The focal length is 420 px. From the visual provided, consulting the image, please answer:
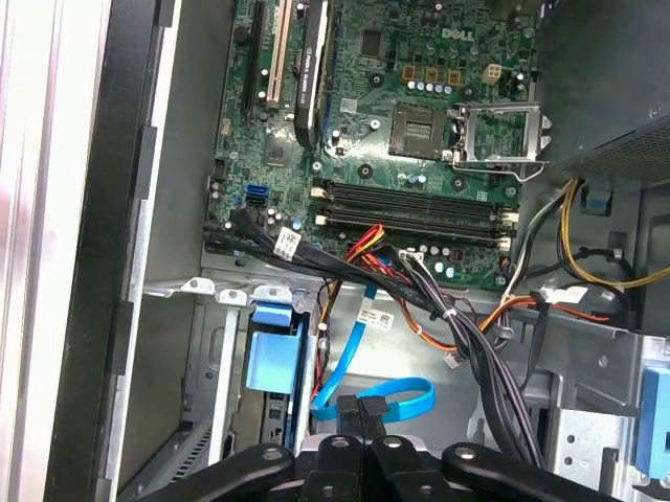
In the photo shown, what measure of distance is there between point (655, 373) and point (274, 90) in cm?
29.3

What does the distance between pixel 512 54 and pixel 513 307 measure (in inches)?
8.07

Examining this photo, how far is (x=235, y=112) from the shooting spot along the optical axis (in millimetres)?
331

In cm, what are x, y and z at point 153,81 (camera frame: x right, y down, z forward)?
(-7.7, -7.5, 17.8)

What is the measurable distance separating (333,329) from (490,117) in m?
0.214

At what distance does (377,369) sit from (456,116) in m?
0.216

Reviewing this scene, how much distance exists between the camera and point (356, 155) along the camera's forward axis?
332 mm

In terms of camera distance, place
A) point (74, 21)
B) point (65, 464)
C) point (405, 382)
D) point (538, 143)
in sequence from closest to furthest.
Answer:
1. point (65, 464)
2. point (405, 382)
3. point (538, 143)
4. point (74, 21)

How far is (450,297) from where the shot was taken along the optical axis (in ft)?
0.949

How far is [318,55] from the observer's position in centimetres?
26.4

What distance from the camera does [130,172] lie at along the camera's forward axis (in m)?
0.172

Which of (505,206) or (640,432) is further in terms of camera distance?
(505,206)

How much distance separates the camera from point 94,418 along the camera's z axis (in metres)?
0.171

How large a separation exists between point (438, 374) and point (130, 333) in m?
0.251

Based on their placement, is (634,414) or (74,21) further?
(74,21)

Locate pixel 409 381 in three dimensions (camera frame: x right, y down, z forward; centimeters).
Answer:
(4.2, 6.8, 22.3)

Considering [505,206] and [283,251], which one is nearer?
[283,251]

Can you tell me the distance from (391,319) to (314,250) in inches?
2.99

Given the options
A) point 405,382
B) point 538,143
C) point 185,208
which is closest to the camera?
point 405,382

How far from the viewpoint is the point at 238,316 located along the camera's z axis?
192mm

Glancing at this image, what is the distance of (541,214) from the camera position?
1.067 feet

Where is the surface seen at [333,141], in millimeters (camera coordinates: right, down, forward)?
(1, -90, 330)

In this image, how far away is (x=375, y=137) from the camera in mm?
332
